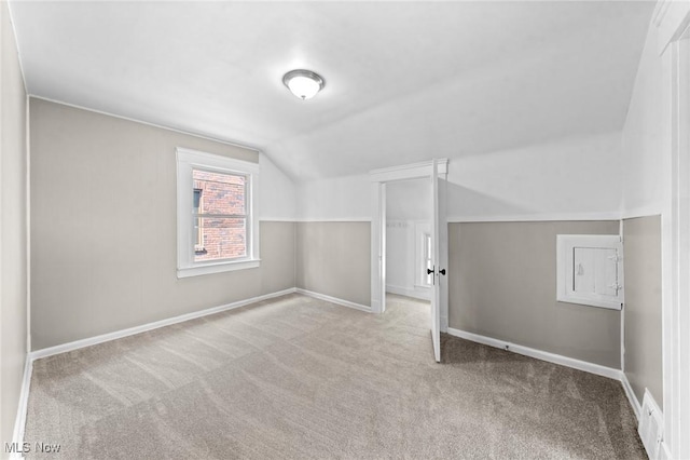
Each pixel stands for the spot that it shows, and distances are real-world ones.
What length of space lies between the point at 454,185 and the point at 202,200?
329cm

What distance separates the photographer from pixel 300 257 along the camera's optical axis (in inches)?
203

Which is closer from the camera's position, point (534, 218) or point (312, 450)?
point (312, 450)

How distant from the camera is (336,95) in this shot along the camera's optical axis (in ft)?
9.04

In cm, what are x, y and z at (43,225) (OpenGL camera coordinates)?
(-283, 5, -276)

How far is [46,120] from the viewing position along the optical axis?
2793 millimetres

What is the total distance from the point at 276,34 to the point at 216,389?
2.58 meters

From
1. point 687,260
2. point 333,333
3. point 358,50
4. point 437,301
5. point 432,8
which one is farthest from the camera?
point 333,333

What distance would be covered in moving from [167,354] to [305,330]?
1.39 meters

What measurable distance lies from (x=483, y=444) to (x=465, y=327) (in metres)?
1.66

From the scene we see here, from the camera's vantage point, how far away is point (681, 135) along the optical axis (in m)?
1.38

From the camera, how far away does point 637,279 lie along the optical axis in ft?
6.62

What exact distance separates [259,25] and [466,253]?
9.20 ft

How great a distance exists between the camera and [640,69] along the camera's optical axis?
1938mm

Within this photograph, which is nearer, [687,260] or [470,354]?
[687,260]

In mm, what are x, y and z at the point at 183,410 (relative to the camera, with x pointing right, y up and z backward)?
(-1101, -1234, -2006)

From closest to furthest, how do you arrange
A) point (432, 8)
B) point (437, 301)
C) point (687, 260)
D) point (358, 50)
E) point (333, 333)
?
point (687, 260) → point (432, 8) → point (358, 50) → point (437, 301) → point (333, 333)

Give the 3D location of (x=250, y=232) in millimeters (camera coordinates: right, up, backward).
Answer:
(-1461, -42, -4547)

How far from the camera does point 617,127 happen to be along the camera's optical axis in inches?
94.0

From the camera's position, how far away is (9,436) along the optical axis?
59.9 inches

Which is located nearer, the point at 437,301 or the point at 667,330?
the point at 667,330

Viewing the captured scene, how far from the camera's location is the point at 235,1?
1.65 meters

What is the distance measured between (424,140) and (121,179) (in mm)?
3369
